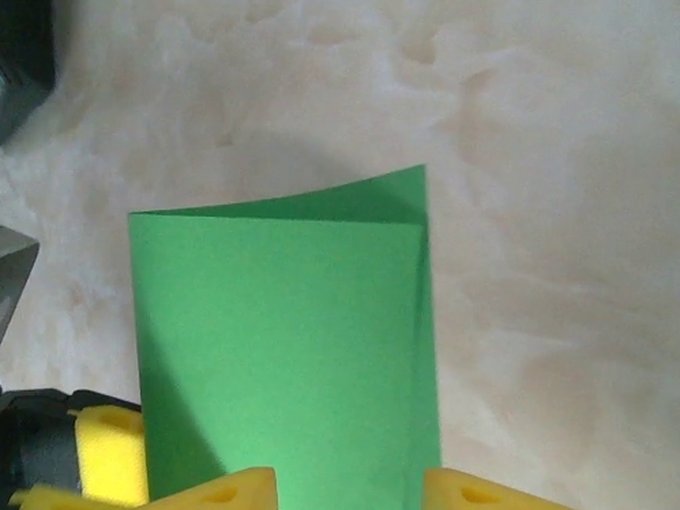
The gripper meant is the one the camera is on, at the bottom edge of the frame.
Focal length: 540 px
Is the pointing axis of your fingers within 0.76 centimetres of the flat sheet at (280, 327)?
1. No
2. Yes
1.
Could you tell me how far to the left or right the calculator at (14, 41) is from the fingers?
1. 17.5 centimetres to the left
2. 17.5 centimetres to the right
1.
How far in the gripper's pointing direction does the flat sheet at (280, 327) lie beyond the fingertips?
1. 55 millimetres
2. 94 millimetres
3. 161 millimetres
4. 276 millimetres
1.
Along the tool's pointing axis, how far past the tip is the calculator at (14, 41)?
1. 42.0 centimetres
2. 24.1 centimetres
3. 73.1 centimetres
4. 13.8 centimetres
2.
